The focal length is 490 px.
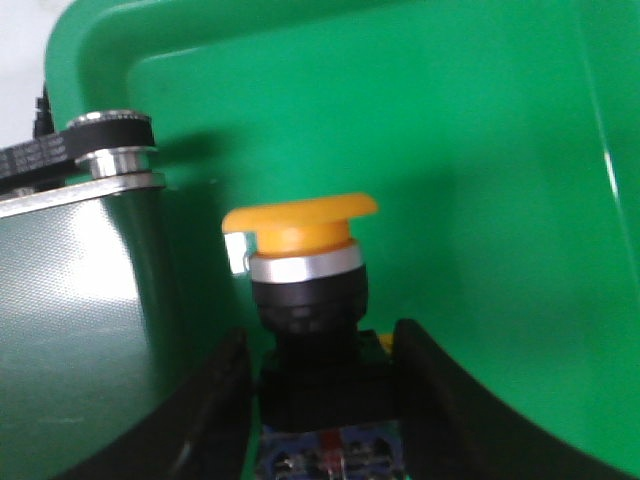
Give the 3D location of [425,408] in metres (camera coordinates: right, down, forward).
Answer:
(0.019, 0.032, 0.088)

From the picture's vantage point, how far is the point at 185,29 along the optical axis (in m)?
0.223

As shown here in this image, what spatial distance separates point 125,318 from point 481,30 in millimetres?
206

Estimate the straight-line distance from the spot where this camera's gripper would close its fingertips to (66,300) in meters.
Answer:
0.100

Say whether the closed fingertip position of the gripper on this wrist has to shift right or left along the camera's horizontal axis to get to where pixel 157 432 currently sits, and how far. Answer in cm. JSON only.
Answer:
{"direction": "left", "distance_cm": 2.6}

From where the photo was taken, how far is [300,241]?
107 mm

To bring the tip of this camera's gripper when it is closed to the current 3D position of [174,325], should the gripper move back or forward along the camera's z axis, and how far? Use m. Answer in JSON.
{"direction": "forward", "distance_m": 0.055}

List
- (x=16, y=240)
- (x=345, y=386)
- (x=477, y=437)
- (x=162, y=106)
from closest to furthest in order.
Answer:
(x=477, y=437) → (x=345, y=386) → (x=16, y=240) → (x=162, y=106)

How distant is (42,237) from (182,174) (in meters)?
0.077

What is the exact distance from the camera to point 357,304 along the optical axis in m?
0.110

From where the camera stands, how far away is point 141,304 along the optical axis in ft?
0.550

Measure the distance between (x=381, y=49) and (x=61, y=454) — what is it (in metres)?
0.213

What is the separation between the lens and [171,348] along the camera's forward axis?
0.170 metres

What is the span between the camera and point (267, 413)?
0.108 meters

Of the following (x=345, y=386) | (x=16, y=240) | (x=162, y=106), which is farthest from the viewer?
(x=162, y=106)

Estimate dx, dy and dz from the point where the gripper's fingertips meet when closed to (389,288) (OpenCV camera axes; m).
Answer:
(0.032, -0.003, 0.123)

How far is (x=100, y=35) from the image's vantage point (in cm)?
20.8

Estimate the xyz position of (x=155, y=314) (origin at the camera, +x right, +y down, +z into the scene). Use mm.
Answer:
(-55, 29, 169)

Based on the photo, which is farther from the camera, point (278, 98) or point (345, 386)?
point (278, 98)

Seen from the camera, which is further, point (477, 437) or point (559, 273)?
point (559, 273)

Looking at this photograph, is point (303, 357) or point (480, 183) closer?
point (303, 357)

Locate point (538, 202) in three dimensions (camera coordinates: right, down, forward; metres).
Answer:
(0.108, -0.013, 0.241)

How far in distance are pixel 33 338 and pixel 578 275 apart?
0.235 metres

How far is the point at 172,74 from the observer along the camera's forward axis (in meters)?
0.232

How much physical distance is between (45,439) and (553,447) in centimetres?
16.2

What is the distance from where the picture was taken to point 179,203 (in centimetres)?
23.2

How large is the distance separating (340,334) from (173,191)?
14.9 centimetres
